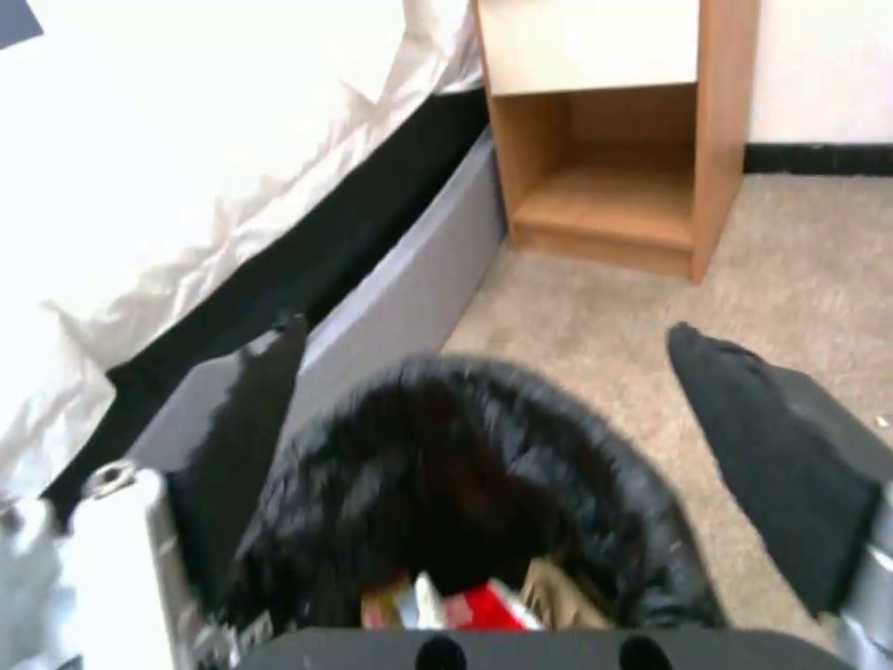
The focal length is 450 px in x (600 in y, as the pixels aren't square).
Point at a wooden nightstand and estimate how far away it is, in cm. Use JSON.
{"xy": [572, 87], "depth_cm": 77.1}
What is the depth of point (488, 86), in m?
0.875
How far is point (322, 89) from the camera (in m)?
0.634
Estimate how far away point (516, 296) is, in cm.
93.1
